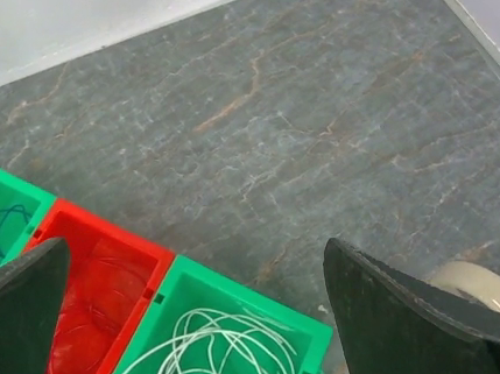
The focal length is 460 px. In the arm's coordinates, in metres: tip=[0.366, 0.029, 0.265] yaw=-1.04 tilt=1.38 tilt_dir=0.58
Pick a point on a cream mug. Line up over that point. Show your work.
Cream mug: pixel (460, 279)
Spot straight below the gripper: (273, 361)
Offset right in the image ~ 0.116 m
Offset up in the image ~ 0.022 m
Image right, in the arm's axes = (cos(yaw), sin(yaw)) = (cos(-1.04), sin(-1.04)) = (0.506, -0.862)
Image up, in the arm's axes = (-sin(yaw), cos(yaw)) = (0.862, 0.506)
Move = offset right * image right + offset up * image up = 0.116 * (0.506, -0.862) + 0.022 * (0.862, 0.506) = (0.078, -0.089) m
Goal = tip + move = (0.366, 0.029) + (0.078, -0.089) = (0.444, -0.060) m
Length of the move = sqrt(0.078**2 + (-0.089)**2) = 0.118 m
Lined up already (within 0.02 m)? 0.118 >= 0.02, so no
